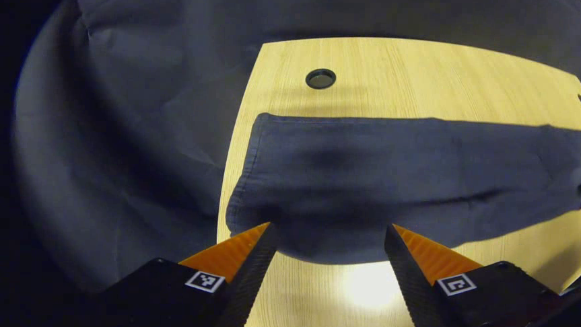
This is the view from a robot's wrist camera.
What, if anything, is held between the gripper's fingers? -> The gripper isn't holding anything.
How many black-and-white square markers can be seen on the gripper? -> Two
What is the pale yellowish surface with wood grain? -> A wooden table
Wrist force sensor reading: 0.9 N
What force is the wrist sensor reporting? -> 0.9 N
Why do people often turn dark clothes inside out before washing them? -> It helps keep the color on the outside from fading.
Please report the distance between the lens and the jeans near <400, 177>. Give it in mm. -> ~242 mm
